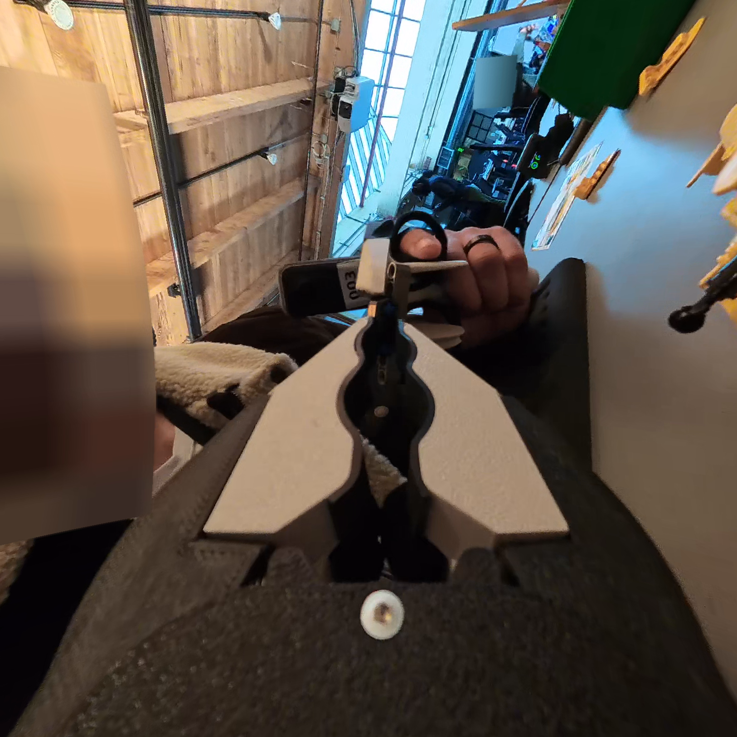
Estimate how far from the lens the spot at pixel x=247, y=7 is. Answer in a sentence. The distance from the camera to the spot at pixel x=247, y=7 is 3.34 meters.
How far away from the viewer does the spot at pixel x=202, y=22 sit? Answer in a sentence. From the lens, the spot at pixel x=202, y=22 is about 3.04 meters away.
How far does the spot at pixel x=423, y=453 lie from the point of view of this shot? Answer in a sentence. The spot at pixel x=423, y=453 is at a depth of 0.08 meters.
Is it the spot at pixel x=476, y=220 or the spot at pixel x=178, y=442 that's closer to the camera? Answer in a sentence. Of the two, the spot at pixel x=476, y=220 and the spot at pixel x=178, y=442, the one nearest the camera is the spot at pixel x=178, y=442.
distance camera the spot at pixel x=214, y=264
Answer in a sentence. By my estimate, the spot at pixel x=214, y=264 is 4.38 meters from the camera.
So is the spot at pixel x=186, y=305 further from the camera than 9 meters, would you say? No
